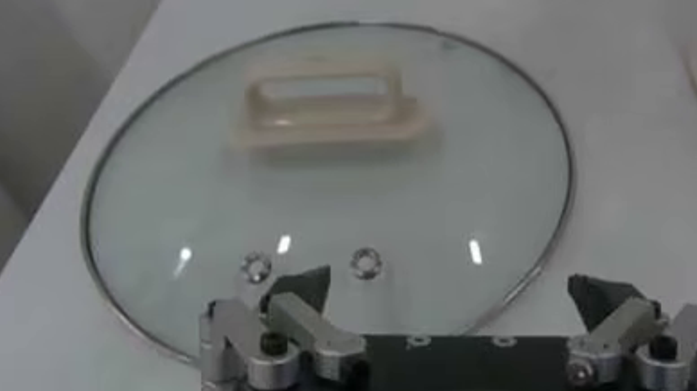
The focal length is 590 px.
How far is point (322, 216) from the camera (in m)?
0.31
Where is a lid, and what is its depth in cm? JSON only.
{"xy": [354, 146], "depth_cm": 34.1}
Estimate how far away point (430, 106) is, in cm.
36.5
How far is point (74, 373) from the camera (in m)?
0.26
